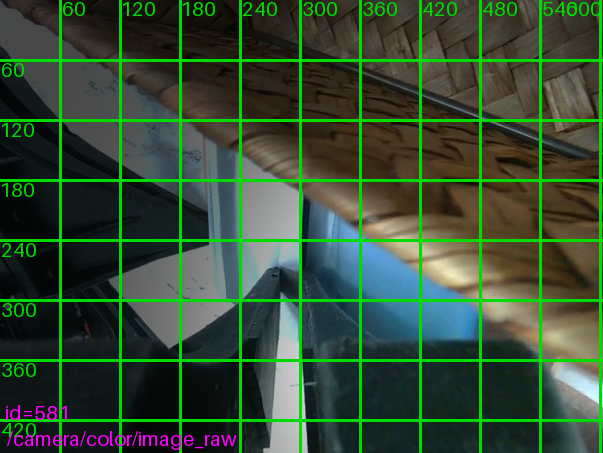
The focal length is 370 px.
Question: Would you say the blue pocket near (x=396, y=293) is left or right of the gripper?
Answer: right

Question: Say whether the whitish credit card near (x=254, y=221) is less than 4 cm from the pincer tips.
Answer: yes

